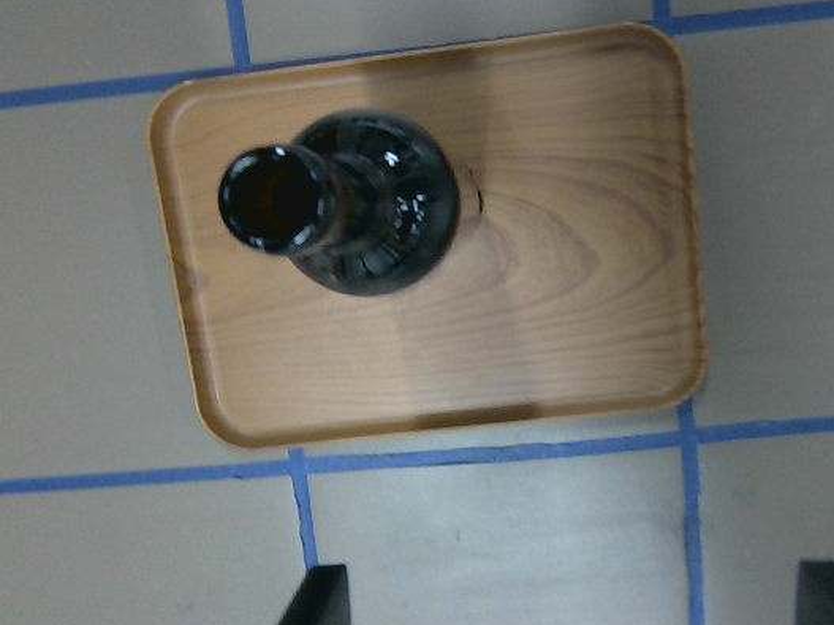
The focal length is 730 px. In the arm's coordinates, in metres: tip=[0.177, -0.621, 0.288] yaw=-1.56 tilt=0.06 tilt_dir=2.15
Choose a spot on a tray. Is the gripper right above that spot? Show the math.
Tray: at (561, 310)
Spot straight below the gripper: (555, 348)
Error right in the picture: about 0.004 m
Error up in the picture: about 0.023 m
Picture right, in the arm's axes = (cos(yaw), sin(yaw)) = (cos(-1.56), sin(-1.56)) = (0.011, -1.000)
Picture up, in the arm's axes = (-sin(yaw), cos(yaw)) = (1.000, 0.011)
Move = error right * picture right + error up * picture up = 0.004 * (0.011, -1.000) + 0.023 * (1.000, 0.011) = (0.023, -0.004) m
Target = tip + move = (0.177, -0.621) + (0.023, -0.004) = (0.200, -0.625) m
Length of the move = sqrt(0.023^2 + (-0.004)^2) = 0.023 m
Lined up (within 0.02 m)? 0.023 >= 0.02, so no
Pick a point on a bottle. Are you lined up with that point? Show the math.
Bottle: at (364, 203)
Spot straight below the gripper: (555, 348)
Error right in the picture: about -0.060 m
Error up in the picture: about 0.084 m
Picture right, in the arm's axes = (cos(yaw), sin(yaw)) = (cos(-1.56), sin(-1.56)) = (0.011, -1.000)
Picture up, in the arm's axes = (-sin(yaw), cos(yaw)) = (1.000, 0.011)
Move = error right * picture right + error up * picture up = -0.060 * (0.011, -1.000) + 0.084 * (1.000, 0.011) = (0.083, 0.061) m
Target = tip + move = (0.177, -0.621) + (0.083, 0.061) = (0.260, -0.560) m
Length of the move = sqrt(0.083^2 + 0.061^2) = 0.103 m
Lined up (within 0.02 m)? 0.103 >= 0.02, so no
